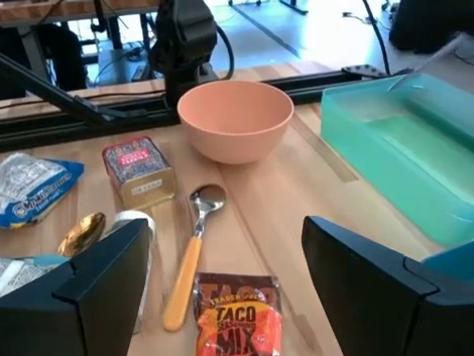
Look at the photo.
Prompt: Tell me: right or left, which direction moves the gripper away from the pink bowl at column 236, row 116?
Response: left

Prompt: Looking at this image, would you say the red taco-mix packet sits more than 4 inches from the gripper's fingertips in a direct line?
Response: yep

Prompt: Up or down in the image: which way must the red taco-mix packet move to reach the pink bowl at column 236, row 116?
Response: up

Prompt: With respect to the camera, is the pink bowl at column 236, row 116 moved farther or closer when it's brought to the red taco-mix packet?
Response: closer

